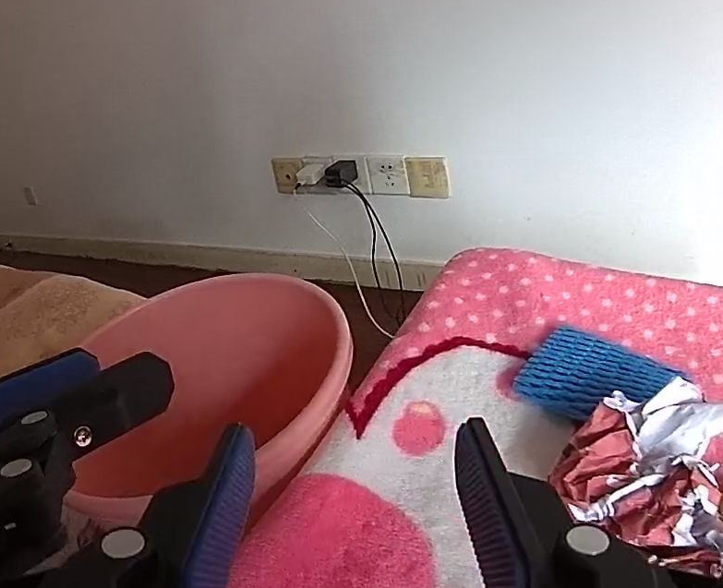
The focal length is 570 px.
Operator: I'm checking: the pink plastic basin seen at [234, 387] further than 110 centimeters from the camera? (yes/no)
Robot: No.
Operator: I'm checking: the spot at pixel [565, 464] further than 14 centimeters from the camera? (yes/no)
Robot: Yes.
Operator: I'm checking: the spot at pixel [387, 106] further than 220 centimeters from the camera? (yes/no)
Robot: No.
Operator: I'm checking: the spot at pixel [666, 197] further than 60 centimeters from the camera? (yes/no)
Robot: Yes.
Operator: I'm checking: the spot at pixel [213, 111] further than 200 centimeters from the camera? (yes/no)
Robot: No.
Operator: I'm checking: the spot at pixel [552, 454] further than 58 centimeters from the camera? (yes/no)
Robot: No.
